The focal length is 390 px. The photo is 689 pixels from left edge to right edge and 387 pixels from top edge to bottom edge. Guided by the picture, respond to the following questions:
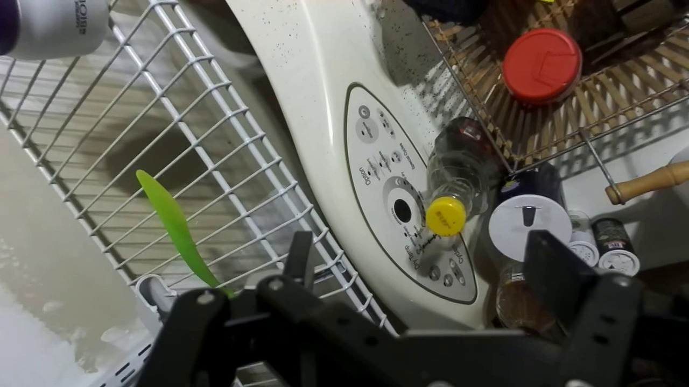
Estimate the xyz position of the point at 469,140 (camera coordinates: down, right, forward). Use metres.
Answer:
(-0.067, 0.146, 0.471)

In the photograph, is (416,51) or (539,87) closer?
(539,87)

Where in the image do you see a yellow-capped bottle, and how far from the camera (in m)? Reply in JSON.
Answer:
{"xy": [445, 215], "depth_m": 0.352}

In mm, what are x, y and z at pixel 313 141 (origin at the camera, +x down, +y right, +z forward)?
(-71, -43, 507)

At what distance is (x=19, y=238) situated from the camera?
0.453m

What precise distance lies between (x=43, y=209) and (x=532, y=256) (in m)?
0.547

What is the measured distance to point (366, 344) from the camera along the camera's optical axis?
0.275 feet

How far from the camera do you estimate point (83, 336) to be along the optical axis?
460mm

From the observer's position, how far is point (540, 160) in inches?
17.38

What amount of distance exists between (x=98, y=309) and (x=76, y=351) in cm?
5.0

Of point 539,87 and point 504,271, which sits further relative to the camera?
point 504,271

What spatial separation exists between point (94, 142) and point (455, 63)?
49.8 centimetres

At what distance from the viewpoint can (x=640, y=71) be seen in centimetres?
42.1

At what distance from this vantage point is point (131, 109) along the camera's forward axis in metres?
0.620

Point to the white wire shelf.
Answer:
(215,172)

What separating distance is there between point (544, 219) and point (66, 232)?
0.562m

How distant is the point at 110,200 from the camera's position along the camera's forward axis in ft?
1.808

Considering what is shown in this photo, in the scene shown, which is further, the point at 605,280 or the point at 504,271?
the point at 504,271

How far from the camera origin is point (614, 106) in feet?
1.429
